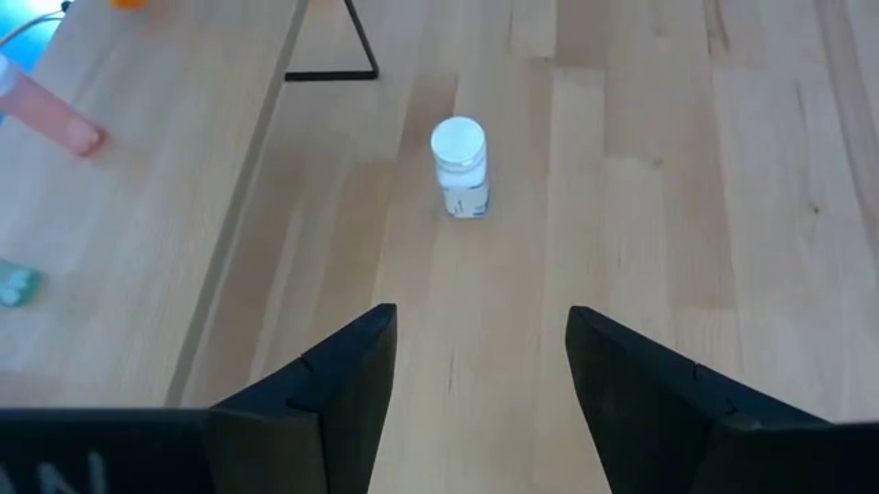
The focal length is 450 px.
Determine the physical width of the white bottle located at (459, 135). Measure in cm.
~3.8 cm

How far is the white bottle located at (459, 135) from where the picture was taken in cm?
~32.1 cm

